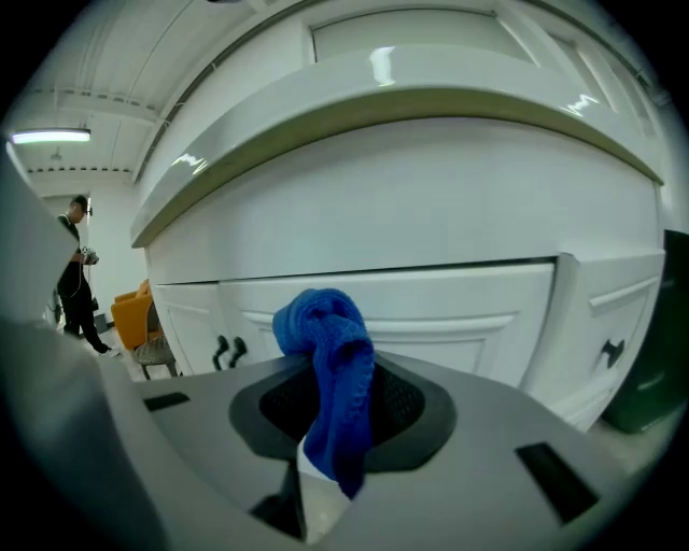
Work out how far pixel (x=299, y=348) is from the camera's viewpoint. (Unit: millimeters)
86 millimeters.
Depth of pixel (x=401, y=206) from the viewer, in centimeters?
8.6 centimeters.
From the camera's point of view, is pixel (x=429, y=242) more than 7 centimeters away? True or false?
True.
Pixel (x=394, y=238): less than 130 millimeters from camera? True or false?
True.
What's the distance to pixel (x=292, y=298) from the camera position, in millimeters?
120 millimeters.
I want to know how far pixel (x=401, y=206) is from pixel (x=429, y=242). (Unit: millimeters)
26 millimeters.
